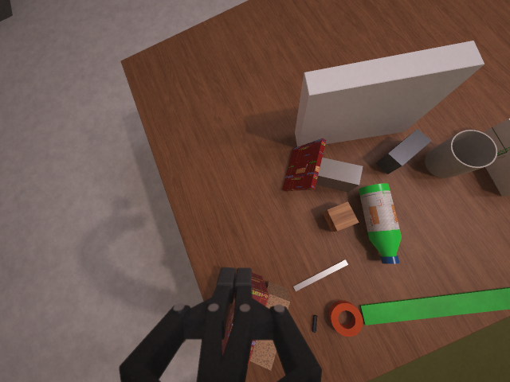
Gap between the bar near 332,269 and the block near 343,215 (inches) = 2.5
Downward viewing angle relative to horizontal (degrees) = 76
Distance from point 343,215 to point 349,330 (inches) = 8.6
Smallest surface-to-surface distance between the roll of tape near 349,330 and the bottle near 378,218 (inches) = 3.9
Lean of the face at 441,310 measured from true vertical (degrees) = 90
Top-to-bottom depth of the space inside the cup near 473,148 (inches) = 3.0
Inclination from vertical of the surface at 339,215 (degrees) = 90
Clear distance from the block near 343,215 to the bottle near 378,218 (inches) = 0.9
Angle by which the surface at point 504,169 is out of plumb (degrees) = 0
